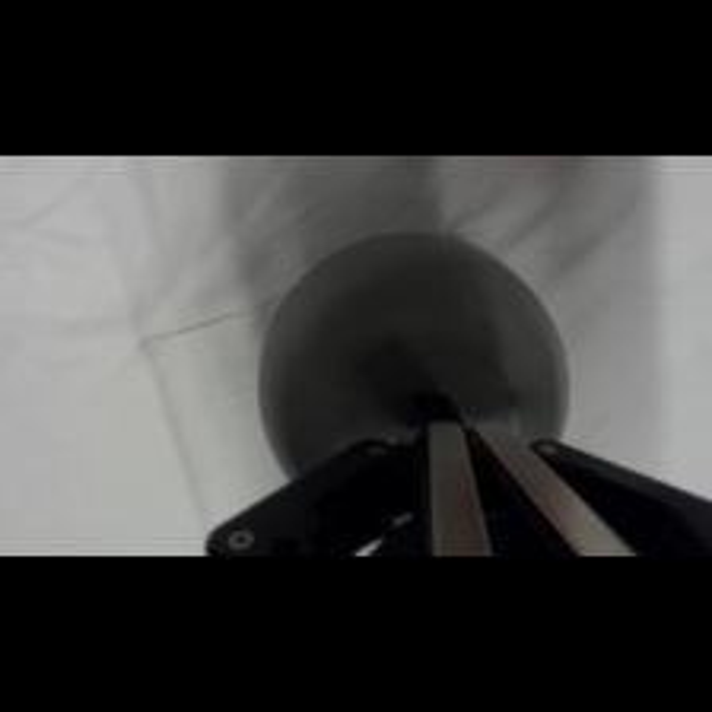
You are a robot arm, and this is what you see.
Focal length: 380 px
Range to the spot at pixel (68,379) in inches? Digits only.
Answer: 8.9
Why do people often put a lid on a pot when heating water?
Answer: A lid traps heat and steam, so the water boils sooner.
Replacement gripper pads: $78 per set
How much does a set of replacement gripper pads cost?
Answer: $78 per set
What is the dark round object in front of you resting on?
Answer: a pale cloth-like surface
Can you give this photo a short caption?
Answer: Gripper over a dark round object
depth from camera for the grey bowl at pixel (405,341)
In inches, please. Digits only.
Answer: 6.3
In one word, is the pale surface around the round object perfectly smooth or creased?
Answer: Creased
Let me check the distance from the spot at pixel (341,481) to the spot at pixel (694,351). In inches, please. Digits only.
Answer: 9.8
